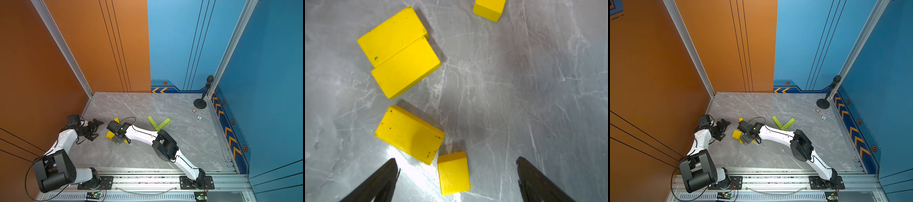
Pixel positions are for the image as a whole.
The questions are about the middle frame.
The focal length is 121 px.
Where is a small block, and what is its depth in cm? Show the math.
Location: (454, 174)
Opposite edges: (438, 175), (468, 171)
Size in the image = √((468 − 438)² + (175 − 171)²) = 30 px
True size ≈ 3.0 cm
Distance from the camera = focal length × true size ÷ size in the image = 121 × 3.0 ÷ 30 = 12.1 cm
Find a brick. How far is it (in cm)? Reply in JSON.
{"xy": [409, 134], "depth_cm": 11.6}
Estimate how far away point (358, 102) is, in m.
0.128
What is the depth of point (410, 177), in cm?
13.1
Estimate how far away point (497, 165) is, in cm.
14.0
